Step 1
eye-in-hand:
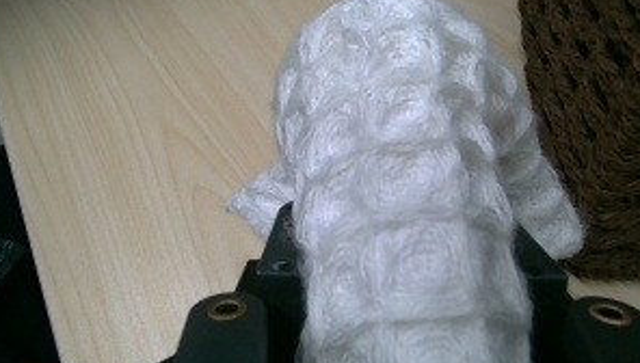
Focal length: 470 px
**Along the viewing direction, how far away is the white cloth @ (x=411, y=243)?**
0.066m

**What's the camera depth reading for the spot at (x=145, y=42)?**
0.266m

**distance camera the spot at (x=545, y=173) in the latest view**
0.102m

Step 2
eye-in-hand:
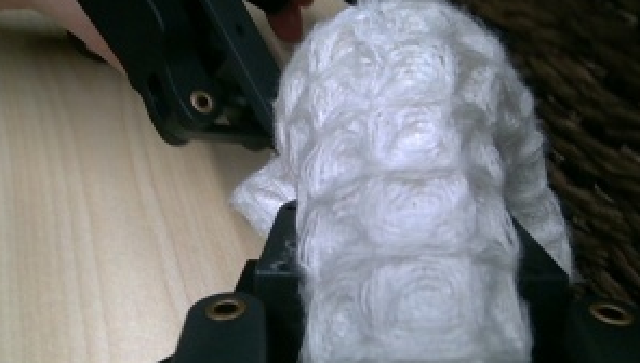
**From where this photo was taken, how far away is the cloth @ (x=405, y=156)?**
0.066m

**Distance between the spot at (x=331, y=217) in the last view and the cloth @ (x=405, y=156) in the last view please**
0.014m

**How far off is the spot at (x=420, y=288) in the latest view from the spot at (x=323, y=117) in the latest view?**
0.031m

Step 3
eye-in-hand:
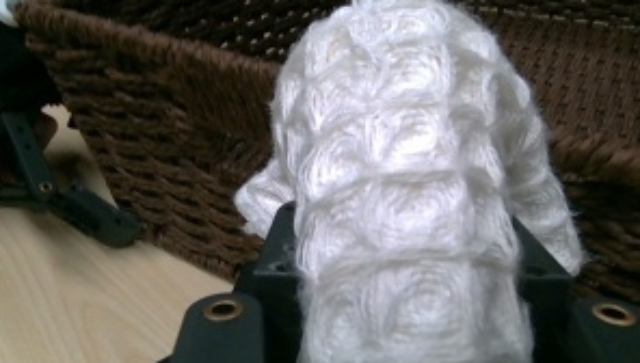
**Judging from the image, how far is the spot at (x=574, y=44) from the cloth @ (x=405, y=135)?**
0.397m

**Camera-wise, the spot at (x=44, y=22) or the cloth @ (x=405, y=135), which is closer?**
the cloth @ (x=405, y=135)

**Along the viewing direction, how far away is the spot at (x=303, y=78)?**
0.082m

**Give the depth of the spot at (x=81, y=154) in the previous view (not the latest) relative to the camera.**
0.177m

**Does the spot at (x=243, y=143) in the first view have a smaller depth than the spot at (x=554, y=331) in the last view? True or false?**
false

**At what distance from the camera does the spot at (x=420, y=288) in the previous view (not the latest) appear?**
0.059m

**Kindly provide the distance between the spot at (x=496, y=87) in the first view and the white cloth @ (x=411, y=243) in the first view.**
0.038m

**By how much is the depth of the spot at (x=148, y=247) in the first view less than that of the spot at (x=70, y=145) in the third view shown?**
0.169m

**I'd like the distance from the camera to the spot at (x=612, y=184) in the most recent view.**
0.095m

